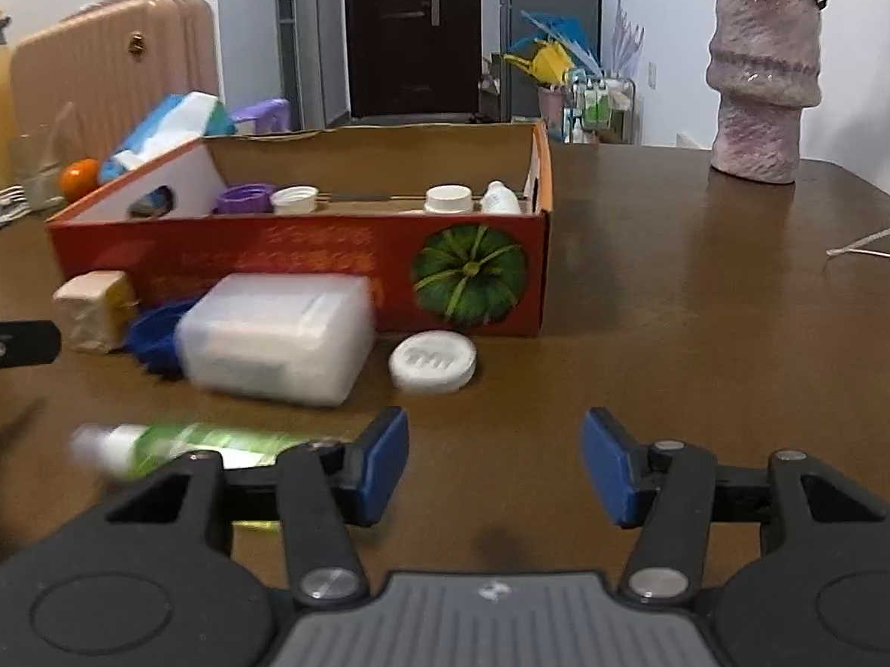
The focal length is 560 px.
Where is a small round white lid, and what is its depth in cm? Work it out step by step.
Location: (434, 360)
Edges: (390, 362), (475, 362)
Size in pixels = 475 − 390 = 85 px
True size ≈ 4.1 cm
Depth = focal length × true size / size in pixels = 560 × 4.1 / 85 = 27.0 cm
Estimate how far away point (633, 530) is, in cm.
18.7
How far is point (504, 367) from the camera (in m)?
0.28
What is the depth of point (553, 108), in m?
2.62
